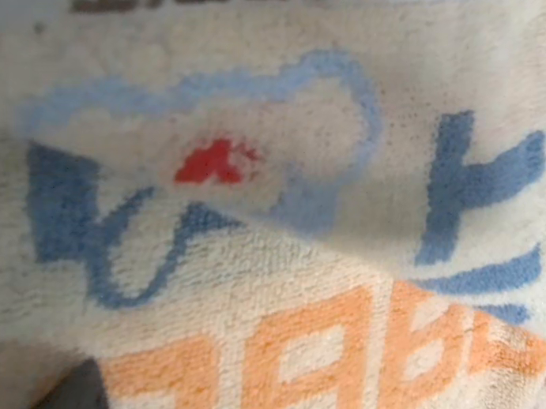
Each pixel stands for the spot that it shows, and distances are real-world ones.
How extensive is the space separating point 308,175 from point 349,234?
0.018 meters

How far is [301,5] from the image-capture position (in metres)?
0.094

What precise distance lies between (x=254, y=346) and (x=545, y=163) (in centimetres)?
8.8

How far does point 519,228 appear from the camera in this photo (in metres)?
0.139

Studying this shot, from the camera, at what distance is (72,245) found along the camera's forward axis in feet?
0.321

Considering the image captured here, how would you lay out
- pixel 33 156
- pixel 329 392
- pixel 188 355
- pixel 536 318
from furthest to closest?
pixel 536 318 > pixel 329 392 > pixel 188 355 > pixel 33 156

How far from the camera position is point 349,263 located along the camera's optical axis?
0.416ft

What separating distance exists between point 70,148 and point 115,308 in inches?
1.15

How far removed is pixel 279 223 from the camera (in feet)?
0.362

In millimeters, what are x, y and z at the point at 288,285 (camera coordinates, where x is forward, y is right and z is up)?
(120, 4, -15)

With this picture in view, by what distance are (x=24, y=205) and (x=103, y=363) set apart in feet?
0.103

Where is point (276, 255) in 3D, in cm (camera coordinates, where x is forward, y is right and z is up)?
(11.6, 0.2, -0.9)

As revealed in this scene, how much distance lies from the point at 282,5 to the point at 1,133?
4.8 cm

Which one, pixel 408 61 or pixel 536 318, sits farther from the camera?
pixel 536 318

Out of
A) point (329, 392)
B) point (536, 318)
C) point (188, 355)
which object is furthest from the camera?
point (536, 318)

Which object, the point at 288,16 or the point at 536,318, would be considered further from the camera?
the point at 536,318

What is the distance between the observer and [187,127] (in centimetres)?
9.6

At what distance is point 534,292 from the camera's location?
0.504 ft

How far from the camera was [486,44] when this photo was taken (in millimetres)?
113

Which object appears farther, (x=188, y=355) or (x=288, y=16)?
(x=188, y=355)

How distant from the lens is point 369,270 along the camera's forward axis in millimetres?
130

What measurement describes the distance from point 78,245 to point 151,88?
0.091 ft

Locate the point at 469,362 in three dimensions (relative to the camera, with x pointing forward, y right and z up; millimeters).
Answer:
(159, 59, -43)
